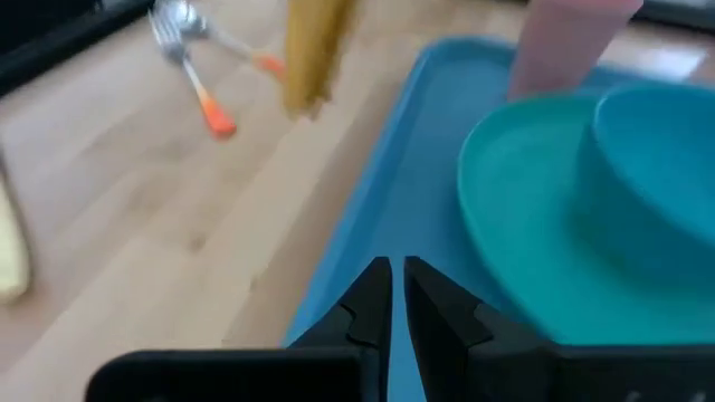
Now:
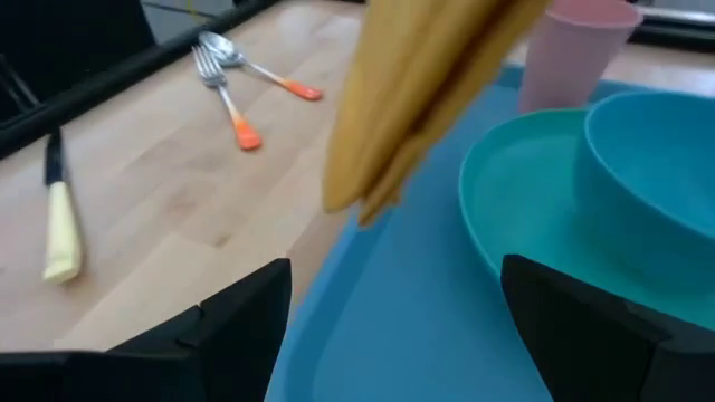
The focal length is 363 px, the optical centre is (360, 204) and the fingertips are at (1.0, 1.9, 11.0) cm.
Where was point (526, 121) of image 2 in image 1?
[522, 107]
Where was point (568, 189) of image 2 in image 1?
[568, 181]
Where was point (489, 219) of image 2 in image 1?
[487, 212]
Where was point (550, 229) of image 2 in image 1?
[546, 223]
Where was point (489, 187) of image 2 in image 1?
[487, 176]
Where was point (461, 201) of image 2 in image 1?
[460, 190]
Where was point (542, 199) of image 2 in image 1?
[539, 190]
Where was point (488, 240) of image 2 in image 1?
[489, 235]
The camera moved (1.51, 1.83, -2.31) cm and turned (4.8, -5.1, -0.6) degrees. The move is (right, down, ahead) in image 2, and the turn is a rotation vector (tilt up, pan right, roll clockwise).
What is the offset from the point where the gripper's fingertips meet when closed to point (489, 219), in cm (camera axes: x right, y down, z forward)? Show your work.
Same point in image 1: (487, 212)
Lens distortion: small
Corrected for the turn = (487, 212) rotated by (-4.8, 5.1, 0.6) degrees = (525, 245)
Shift in x = 525 − 489 = 36 px
Pixels from centre = 525 − 360 = 165 px
Depth = (focal length × move right − pixels from centre × move ahead) ÷ shift = (363 × 1.51 − 165 × (-2.31)) ÷ 36 = (548.13 − (-381.15)) ÷ 36 = 929.28 ÷ 36 = 25.8 cm
Right of the camera = (x − centre x) × depth ÷ focal length = (489 − 360) × 25.8 ÷ 363 = 9.2 cm
Down from the camera = (y − centre y) × depth ÷ focal length = (219 − 204) × 25.8 ÷ 363 = 1.1 cm
From the fingertips = (right, down, depth) − fingertips = (9.2, 1.1, 25.8) − (1.0, 1.9, 11.0) = (8.2, -0.8, 14.8) cm
Between the fingers? no
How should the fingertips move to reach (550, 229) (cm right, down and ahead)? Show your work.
Same point in image 1: (546, 223)
Lens distortion: small
Corrected for the turn = (546, 223) rotated by (-4.8, 5.1, 0.6) degrees = (590, 258)
Shift in x = 590 − 550 = 40 px
Pixels from centre = 590 − 360 = 230 px
Depth = (focal length × move right − pixels from centre × move ahead) ÷ shift = (363 × 1.51 − 230 × (-2.31)) ÷ 40 = (548.13 − (-531.3)) ÷ 40 = 1079.43 ÷ 40 = 27.0 cm
Right of the camera = (x − centre x) × depth ÷ focal length = (550 − 360) × 27.0 ÷ 363 = 14.1 cm
Down from the camera = (y − centre y) × depth ÷ focal length = (229 − 204) × 27.0 ÷ 363 = 1.9 cm
From the fingertips = (right, down, depth) − fingertips = (14.1, 1.9, 27.0) − (1.0, 1.9, 11.0) = (13.1, 0.0, 16.0) cm
Between the fingers? no
